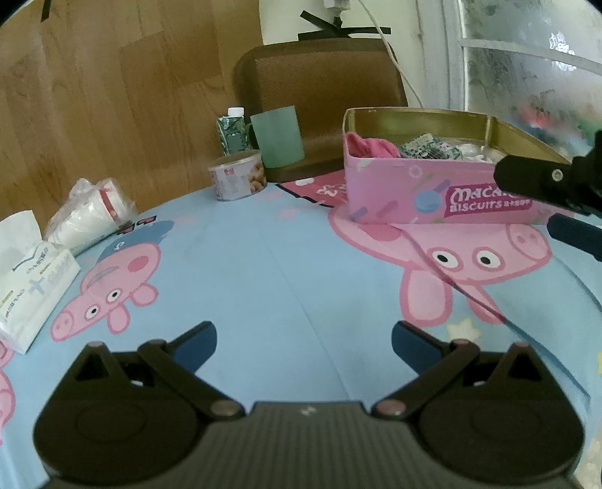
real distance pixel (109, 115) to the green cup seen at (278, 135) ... 31.6 centimeters.
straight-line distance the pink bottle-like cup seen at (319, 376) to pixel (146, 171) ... Not visible.
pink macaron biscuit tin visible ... Yes.
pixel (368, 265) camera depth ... 21.6 centimeters.
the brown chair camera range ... 46.1 centimeters.
